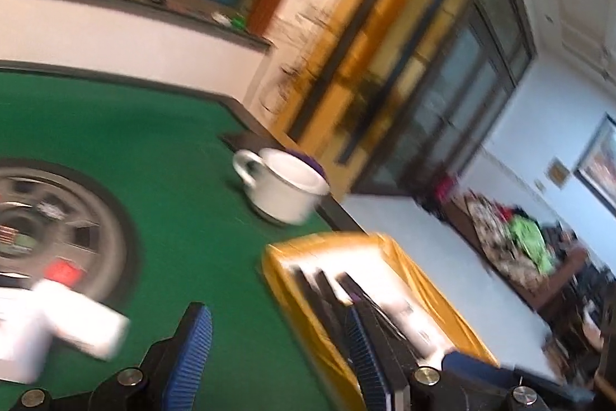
the depth move for the white box at (x=84, y=323) to reach the white mug, relative to the camera, is farther
Looking at the image, the white mug is positioned relative to the white box at (x=84, y=323) in this vertical direction: up.
From the camera's view, relative to the white mug, the white box at (x=84, y=323) is on the left.
